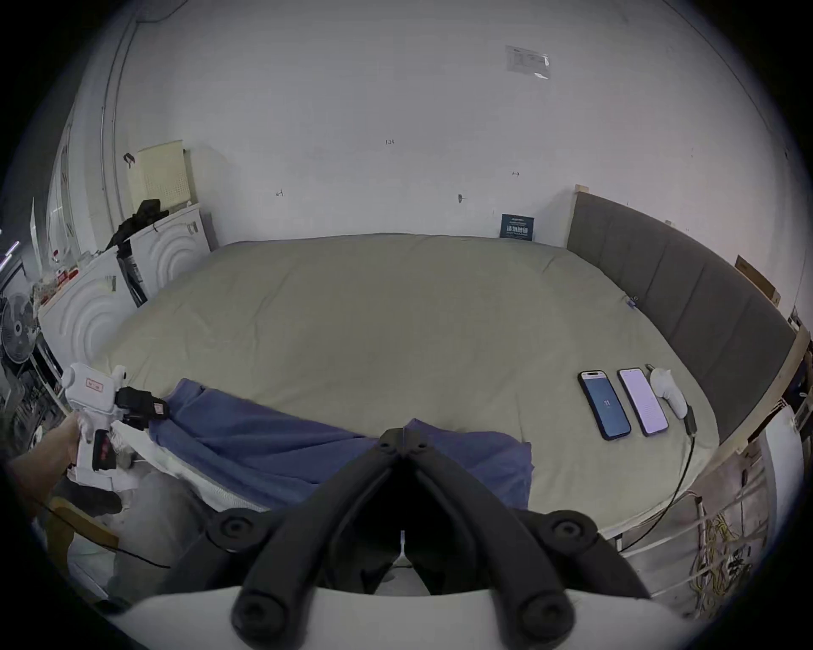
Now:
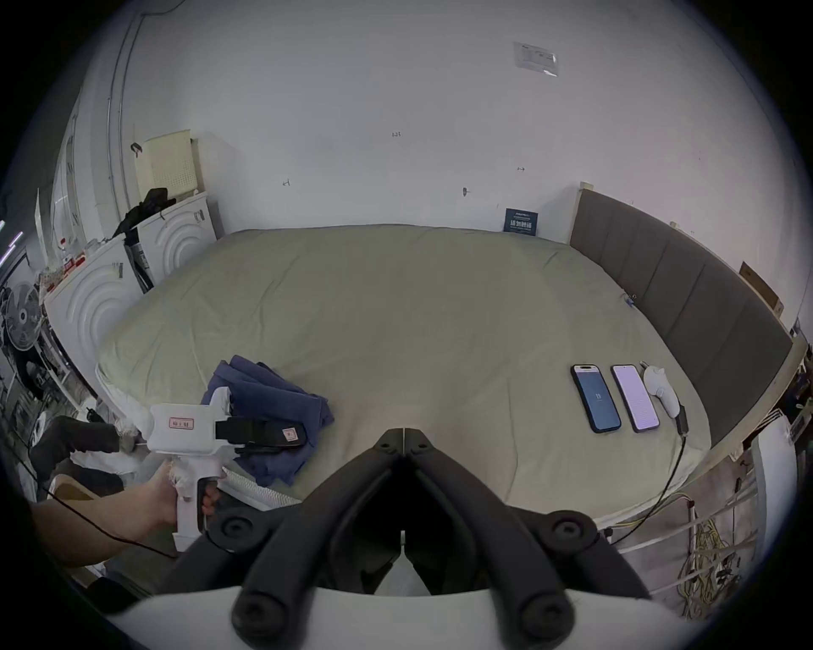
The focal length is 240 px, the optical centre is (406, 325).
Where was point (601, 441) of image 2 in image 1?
[612, 448]
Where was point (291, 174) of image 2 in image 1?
[284, 185]
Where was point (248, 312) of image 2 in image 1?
[243, 326]
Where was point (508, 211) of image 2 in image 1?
[504, 217]
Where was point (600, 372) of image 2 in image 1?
[607, 377]
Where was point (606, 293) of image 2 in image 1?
[607, 295]
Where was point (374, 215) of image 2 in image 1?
[369, 225]
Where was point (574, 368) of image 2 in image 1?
[582, 375]
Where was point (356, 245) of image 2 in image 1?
[351, 255]
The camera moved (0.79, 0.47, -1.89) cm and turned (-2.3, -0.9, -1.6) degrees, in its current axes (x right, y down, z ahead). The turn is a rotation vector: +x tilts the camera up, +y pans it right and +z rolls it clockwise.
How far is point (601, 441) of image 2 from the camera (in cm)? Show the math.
Same point in image 1: (612, 448)
Lens distortion: too large to triangulate
Estimated depth ≈ 28.5 cm
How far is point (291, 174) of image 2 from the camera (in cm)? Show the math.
Same point in image 1: (284, 185)
Lens distortion: too large to triangulate
Estimated depth ≈ 106.4 cm
